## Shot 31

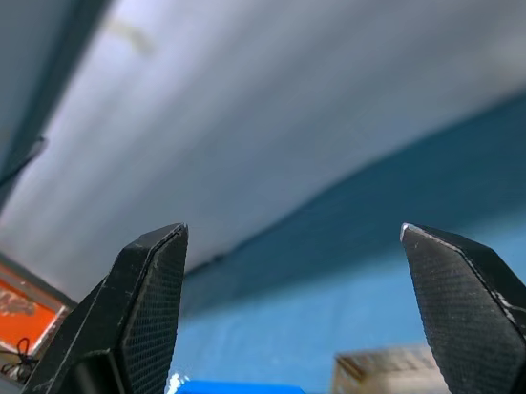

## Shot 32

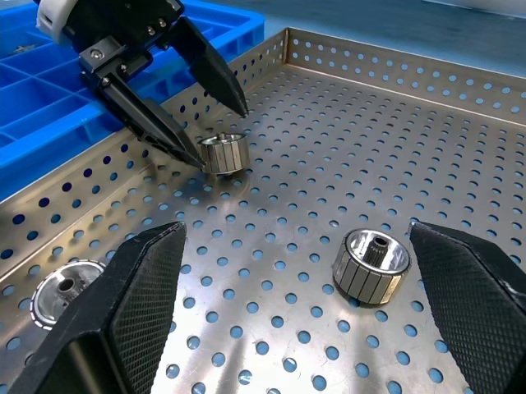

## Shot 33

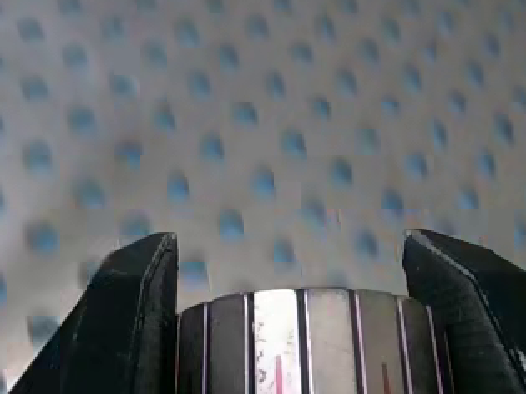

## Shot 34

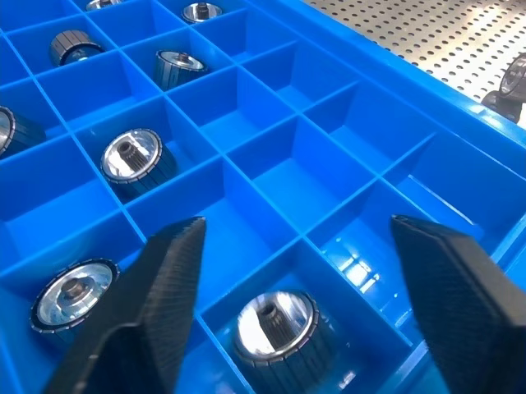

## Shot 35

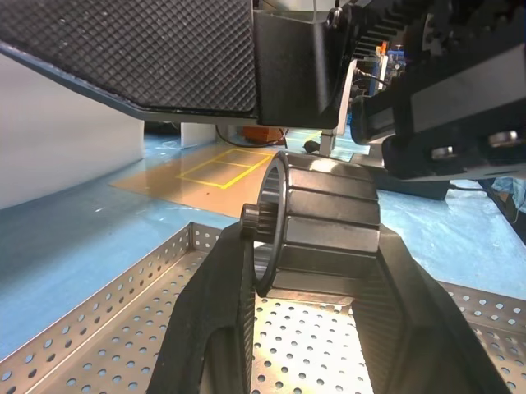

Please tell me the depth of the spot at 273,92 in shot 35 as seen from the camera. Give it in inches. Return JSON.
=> {"result_in": 2.9}
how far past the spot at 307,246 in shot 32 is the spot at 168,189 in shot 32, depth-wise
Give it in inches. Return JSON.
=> {"result_in": 1.3}
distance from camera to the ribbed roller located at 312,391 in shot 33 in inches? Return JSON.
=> {"result_in": 2.8}
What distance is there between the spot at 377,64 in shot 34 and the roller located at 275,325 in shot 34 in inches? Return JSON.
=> {"result_in": 6.0}
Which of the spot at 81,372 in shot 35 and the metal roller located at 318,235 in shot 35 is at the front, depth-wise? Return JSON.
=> {"result": "metal roller located at 318,235 in shot 35"}
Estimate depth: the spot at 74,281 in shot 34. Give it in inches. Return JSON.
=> {"result_in": 4.9}
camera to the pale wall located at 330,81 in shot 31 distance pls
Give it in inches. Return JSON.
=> {"result_in": 18.8}
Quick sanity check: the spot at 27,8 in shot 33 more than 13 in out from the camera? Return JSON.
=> {"result": false}
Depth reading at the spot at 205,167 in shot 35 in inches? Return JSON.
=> {"result_in": 29.2}
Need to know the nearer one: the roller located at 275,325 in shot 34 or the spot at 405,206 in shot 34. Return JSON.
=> {"result": "roller located at 275,325 in shot 34"}
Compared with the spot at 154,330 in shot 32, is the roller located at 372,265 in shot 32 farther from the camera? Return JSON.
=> {"result": true}
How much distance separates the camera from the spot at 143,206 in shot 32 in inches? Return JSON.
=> {"result_in": 8.6}
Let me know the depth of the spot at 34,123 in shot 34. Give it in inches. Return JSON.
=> {"result_in": 7.1}
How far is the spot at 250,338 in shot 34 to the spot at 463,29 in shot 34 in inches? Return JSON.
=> {"result_in": 15.6}
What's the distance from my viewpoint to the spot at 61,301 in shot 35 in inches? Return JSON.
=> {"result_in": 12.1}
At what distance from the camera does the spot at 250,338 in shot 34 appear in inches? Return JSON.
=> {"result_in": 4.8}
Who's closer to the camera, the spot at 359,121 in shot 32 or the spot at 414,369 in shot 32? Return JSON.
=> {"result": "spot at 414,369 in shot 32"}
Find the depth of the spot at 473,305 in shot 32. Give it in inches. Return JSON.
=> {"result_in": 2.8}
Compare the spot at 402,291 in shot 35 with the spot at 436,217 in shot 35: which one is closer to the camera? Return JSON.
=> {"result": "spot at 402,291 in shot 35"}
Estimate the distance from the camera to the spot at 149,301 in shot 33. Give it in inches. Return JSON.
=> {"result_in": 3.0}
